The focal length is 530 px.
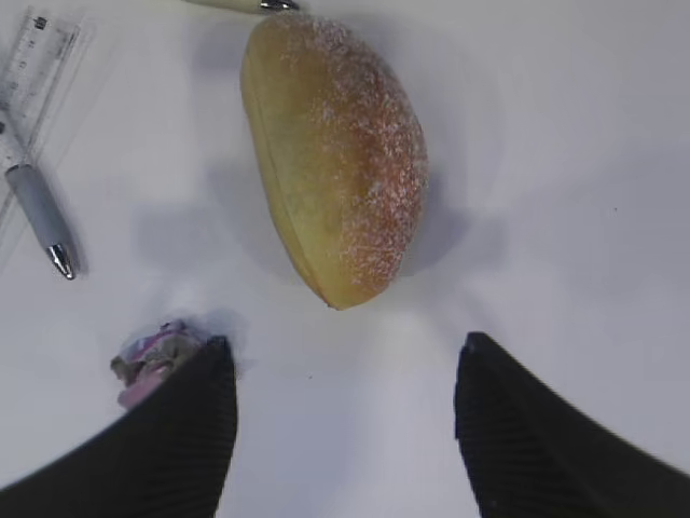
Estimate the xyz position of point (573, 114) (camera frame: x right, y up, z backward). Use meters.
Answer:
(0.097, 0.053, -0.228)

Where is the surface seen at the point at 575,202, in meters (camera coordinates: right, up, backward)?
(0.097, 0.015, -0.225)

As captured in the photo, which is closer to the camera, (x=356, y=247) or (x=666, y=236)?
(x=356, y=247)

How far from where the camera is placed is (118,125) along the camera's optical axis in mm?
244

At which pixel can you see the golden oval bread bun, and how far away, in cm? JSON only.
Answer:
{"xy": [334, 151], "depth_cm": 17.3}

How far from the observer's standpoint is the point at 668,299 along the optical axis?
220 millimetres

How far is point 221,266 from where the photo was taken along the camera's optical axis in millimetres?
236

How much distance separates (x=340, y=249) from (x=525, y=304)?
94mm

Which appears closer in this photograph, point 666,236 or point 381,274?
point 381,274

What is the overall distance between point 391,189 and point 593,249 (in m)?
0.103

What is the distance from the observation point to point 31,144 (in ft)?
0.802

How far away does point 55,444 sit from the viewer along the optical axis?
0.237 metres

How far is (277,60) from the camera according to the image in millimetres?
186

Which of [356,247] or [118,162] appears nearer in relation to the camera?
[356,247]

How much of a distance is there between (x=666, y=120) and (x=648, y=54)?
29 millimetres

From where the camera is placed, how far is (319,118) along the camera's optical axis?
6.87 inches

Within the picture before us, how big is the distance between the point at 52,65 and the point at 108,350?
13.5cm

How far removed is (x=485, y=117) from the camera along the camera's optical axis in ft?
0.758
